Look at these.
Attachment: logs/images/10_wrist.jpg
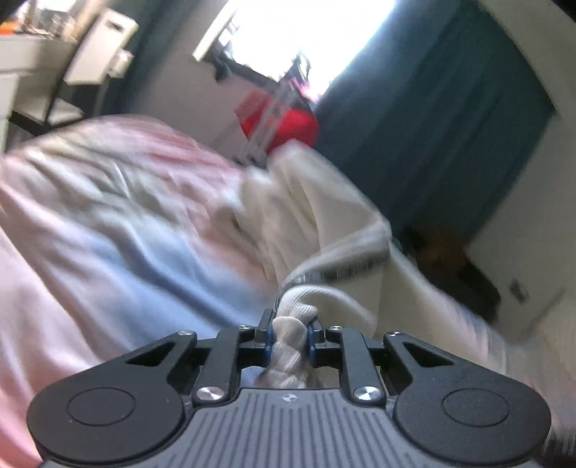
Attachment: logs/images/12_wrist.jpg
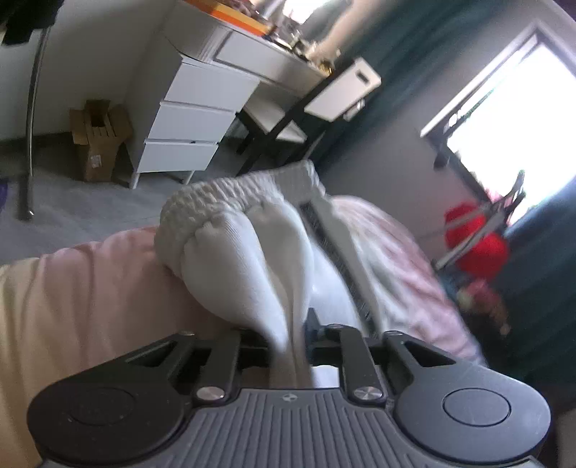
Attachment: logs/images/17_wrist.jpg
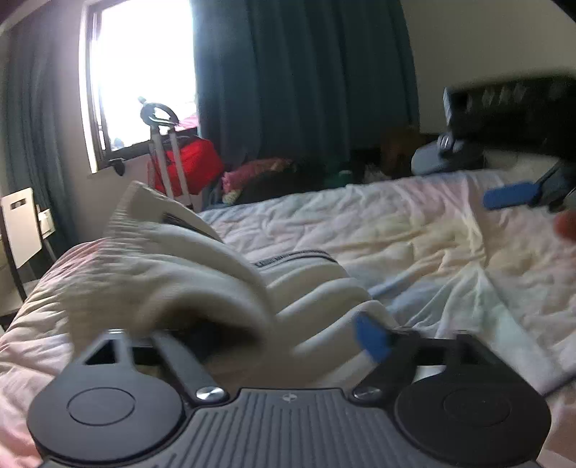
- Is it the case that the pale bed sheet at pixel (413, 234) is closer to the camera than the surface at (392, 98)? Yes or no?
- yes
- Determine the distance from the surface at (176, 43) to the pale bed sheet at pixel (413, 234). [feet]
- 6.9 ft
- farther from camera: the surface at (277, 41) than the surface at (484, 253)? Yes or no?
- yes
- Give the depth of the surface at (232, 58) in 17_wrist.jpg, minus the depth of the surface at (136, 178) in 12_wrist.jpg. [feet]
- 1.3 ft
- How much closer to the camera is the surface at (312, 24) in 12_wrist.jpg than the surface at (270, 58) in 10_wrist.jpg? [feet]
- 1.0 ft
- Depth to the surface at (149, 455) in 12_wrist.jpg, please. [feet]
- 0.1 ft
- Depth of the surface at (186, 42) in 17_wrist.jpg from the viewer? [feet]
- 4.7 ft
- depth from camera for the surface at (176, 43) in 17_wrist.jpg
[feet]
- 4.6 ft
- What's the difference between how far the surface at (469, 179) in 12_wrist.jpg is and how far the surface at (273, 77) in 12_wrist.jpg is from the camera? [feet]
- 1.7 ft
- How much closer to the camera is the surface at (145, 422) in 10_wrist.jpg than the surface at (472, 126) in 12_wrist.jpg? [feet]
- 4.8 ft
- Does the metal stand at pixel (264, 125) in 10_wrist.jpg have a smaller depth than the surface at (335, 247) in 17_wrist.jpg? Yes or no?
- no
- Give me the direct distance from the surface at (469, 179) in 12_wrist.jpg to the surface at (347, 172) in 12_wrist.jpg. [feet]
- 3.1 ft
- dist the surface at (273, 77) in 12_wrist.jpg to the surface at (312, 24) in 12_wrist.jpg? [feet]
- 2.7 ft
